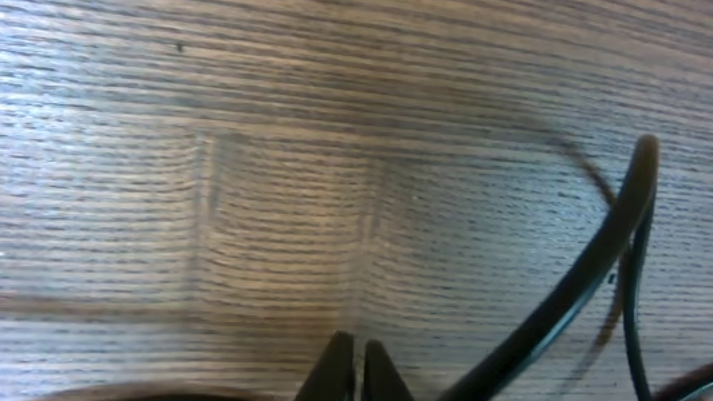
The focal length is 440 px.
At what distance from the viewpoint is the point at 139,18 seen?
0.278 feet

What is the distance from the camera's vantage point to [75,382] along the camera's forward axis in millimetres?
95

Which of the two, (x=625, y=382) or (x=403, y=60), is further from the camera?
(x=625, y=382)

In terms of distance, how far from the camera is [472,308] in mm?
113

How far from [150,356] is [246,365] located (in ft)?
0.071

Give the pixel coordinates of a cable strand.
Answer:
(561, 288)

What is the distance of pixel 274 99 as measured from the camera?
0.304ft

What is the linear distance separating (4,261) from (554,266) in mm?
128

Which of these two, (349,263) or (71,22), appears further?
(349,263)

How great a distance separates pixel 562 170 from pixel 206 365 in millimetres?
100

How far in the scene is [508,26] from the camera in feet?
0.331

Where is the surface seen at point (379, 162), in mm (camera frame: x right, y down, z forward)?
(5, -9, 100)

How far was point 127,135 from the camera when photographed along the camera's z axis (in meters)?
0.088

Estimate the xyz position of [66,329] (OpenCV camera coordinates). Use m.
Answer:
(-0.062, 0.028, 0.092)

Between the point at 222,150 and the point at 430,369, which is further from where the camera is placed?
the point at 430,369

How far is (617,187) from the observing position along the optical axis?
116mm

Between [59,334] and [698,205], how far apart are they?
0.549ft

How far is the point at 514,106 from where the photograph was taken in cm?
10.5
